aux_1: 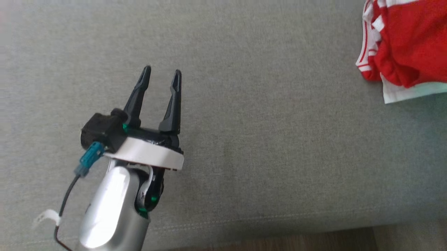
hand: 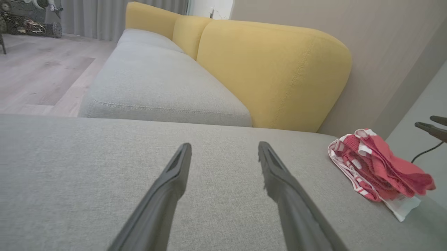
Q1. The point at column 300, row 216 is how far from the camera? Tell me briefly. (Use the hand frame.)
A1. 6 cm, roughly.

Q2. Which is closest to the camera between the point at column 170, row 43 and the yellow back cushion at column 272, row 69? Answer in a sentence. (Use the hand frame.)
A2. It's the yellow back cushion at column 272, row 69.

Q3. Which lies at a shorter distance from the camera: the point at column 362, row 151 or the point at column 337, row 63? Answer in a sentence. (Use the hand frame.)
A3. It's the point at column 362, row 151.

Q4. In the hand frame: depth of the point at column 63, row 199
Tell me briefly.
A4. Depth: 16 cm.

